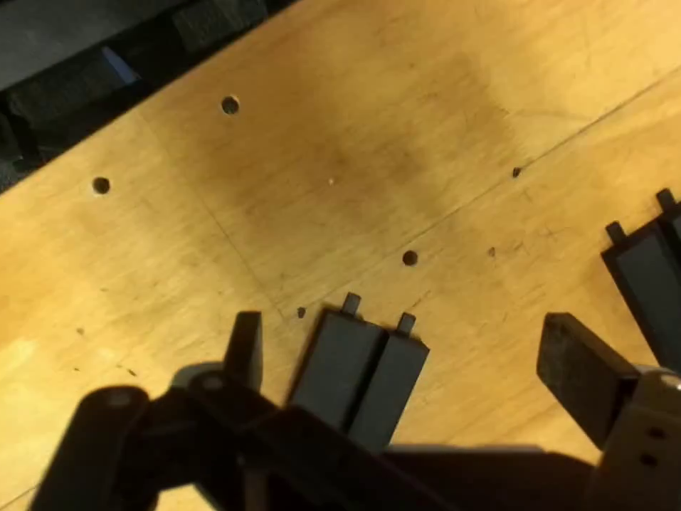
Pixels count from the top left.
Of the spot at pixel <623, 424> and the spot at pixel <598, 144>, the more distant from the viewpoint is the spot at pixel <598, 144>.
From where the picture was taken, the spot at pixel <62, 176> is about 26.7 centimetres away.
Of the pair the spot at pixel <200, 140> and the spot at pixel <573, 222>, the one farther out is the spot at pixel <573, 222>.
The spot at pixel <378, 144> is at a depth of 29.2 centimetres.
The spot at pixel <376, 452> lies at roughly 31.2 centimetres from the camera.
